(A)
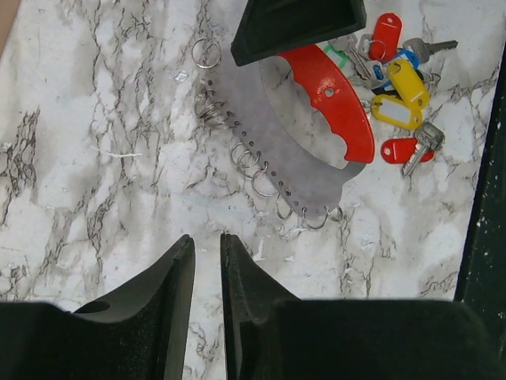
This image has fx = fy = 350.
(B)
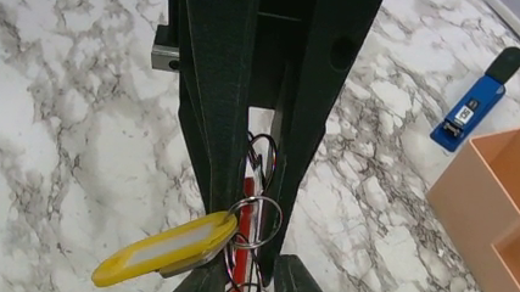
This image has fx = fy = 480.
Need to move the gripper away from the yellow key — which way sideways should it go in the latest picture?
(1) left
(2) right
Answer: (2) right
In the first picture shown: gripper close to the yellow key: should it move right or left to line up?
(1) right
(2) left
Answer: (1) right
